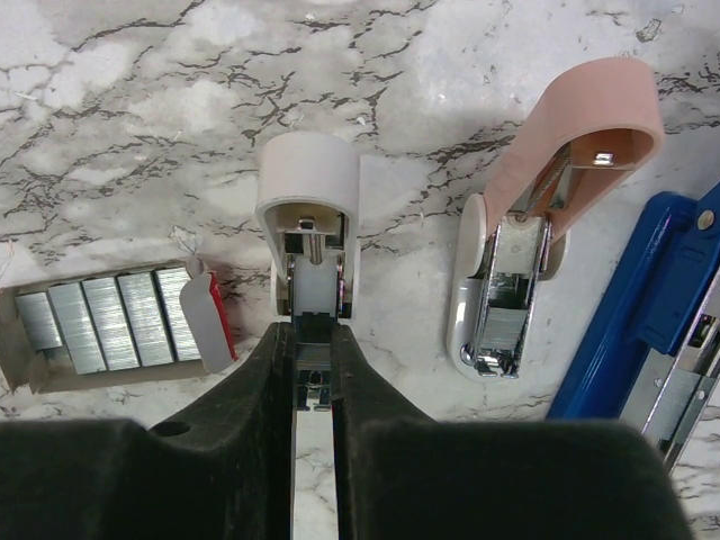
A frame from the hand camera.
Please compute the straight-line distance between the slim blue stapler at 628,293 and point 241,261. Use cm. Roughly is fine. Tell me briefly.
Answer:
The distance of the slim blue stapler at 628,293 from point 241,261 is about 13 centimetres.
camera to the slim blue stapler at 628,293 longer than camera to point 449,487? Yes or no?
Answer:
Yes.
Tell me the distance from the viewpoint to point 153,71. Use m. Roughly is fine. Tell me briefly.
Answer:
Looking through the camera, point 153,71 is about 0.15 metres away.
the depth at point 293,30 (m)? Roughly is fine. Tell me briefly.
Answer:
Looking through the camera, point 293,30 is about 0.15 metres away.
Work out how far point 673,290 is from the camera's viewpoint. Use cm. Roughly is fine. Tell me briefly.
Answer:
Point 673,290 is at a depth of 15 centimetres.
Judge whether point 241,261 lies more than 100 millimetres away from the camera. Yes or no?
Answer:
Yes.
